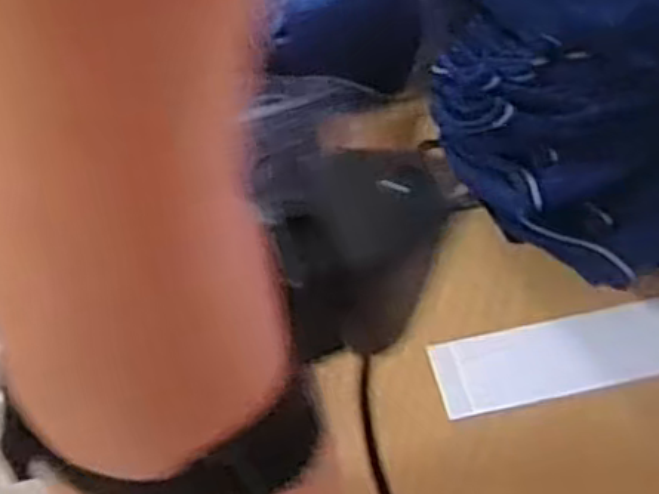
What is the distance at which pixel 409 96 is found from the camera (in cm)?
45.5

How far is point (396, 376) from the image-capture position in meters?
0.432

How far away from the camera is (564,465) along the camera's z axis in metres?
0.441

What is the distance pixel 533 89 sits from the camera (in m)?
0.404

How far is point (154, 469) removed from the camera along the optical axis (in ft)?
0.608

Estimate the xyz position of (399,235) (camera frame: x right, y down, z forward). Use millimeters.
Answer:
(31, -7, 446)

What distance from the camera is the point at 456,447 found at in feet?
1.403

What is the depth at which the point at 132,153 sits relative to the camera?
121mm

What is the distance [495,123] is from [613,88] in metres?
0.052

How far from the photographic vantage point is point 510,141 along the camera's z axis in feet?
1.331

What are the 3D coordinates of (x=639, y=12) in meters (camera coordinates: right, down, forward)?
(0.127, -0.101, 0.398)

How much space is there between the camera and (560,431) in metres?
0.441

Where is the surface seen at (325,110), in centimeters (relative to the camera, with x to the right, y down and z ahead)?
(-0.4, -6.8, 43.9)
